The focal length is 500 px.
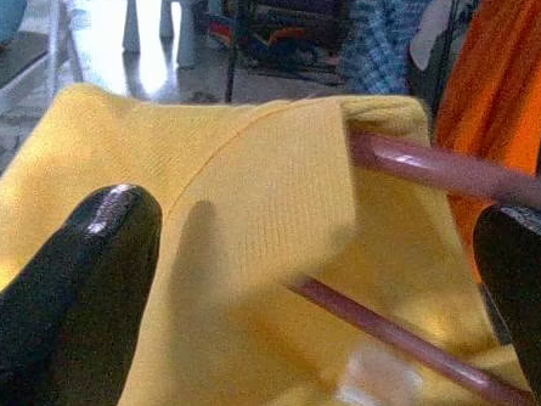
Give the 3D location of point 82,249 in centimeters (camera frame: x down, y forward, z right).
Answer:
(0.7, 7.3, -2.7)

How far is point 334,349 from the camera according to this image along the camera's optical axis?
142 millimetres

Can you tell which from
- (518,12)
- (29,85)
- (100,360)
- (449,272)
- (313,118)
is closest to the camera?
(100,360)

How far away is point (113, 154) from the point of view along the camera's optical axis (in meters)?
0.140

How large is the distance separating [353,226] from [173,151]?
2.44 inches

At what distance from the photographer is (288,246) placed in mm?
88

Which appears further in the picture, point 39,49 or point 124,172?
point 39,49

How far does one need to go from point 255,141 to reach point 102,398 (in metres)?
0.057

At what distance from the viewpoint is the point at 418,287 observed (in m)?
0.129

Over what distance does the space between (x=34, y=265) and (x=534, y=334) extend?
0.079 meters

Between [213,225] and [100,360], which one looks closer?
[100,360]

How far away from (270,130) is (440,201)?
0.142 feet

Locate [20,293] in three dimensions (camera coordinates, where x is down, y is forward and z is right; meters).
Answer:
(0.012, 0.066, -0.033)

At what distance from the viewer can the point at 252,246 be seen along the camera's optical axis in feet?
0.309

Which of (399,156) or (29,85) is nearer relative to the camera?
(399,156)

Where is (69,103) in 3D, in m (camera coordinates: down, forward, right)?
(-0.029, 0.144, -0.058)

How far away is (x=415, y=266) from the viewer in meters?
0.127

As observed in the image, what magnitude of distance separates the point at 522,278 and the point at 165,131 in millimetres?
92

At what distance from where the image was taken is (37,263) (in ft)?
0.237

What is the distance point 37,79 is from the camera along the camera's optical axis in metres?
0.936

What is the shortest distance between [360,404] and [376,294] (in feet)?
0.114

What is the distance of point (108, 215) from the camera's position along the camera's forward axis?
83 mm

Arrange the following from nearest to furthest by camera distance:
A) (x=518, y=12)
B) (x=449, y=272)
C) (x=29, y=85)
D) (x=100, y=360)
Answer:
(x=100, y=360), (x=449, y=272), (x=518, y=12), (x=29, y=85)
